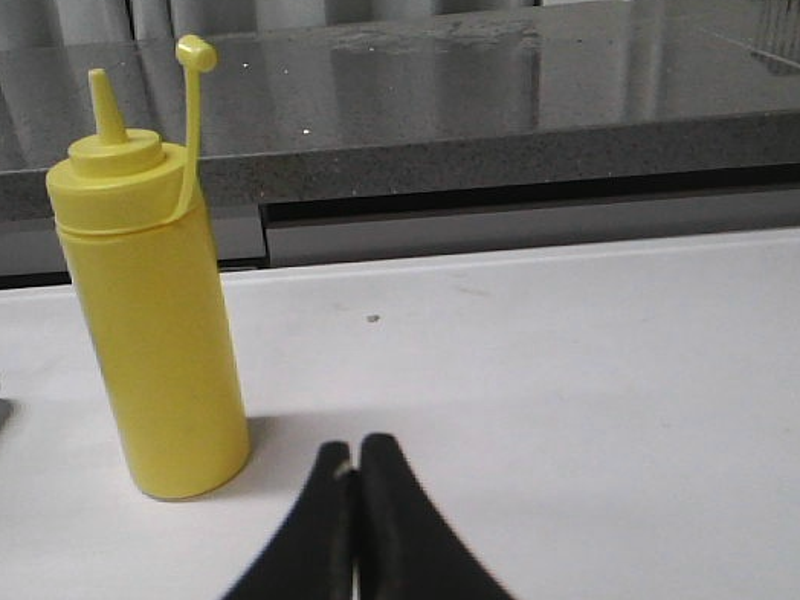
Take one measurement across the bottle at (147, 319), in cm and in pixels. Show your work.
Actual size ≈ 17.9 cm
Opposite edges: (132, 129), (163, 499)
Size in the image = √((163 - 132)² + (499 - 129)²) = 371 px
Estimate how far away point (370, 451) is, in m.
0.11
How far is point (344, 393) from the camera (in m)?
0.44
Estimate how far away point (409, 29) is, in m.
0.97
